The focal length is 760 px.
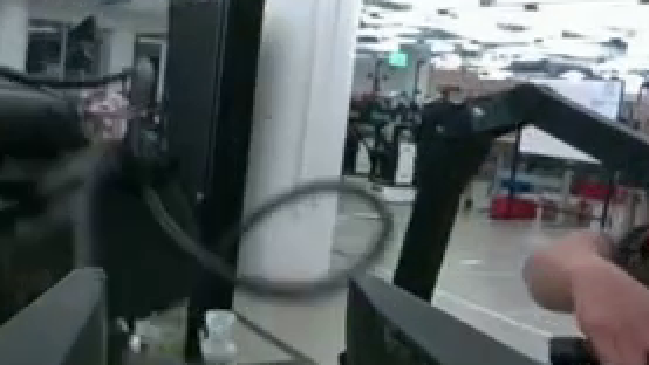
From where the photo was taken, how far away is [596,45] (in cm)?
579.6

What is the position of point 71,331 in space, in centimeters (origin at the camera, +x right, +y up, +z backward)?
(-2.8, -1.6, -8.0)

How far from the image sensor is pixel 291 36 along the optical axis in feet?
15.123

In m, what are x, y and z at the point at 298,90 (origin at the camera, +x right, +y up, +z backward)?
(-0.175, 0.559, -4.644)

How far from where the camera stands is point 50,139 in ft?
1.205

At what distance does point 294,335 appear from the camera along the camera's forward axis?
4.019m

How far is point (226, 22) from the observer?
727mm

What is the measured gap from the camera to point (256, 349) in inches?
146.52

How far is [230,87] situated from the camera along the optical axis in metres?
0.736

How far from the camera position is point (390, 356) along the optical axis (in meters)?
0.093

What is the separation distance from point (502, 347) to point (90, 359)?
0.045 meters

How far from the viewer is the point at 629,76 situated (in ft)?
19.015

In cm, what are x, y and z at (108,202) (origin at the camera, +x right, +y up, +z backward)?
(-9.0, -0.8, -30.5)
